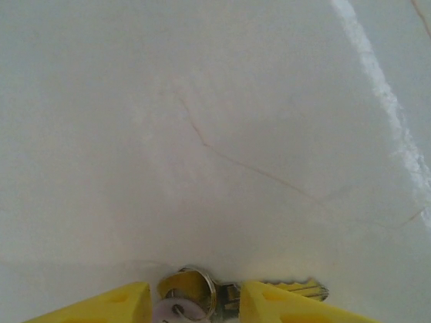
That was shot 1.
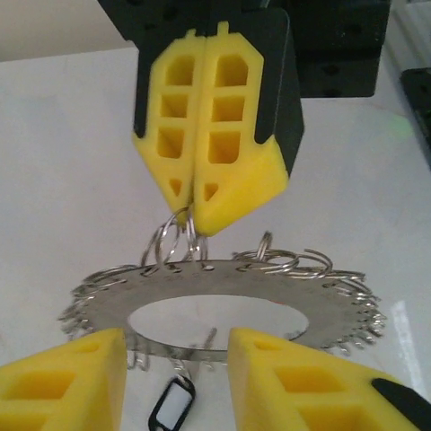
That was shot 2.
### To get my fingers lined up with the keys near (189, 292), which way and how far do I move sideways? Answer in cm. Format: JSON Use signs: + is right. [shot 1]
{"right_cm": -0.2}

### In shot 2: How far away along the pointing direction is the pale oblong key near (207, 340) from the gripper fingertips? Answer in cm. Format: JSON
{"answer_cm": 14.2}

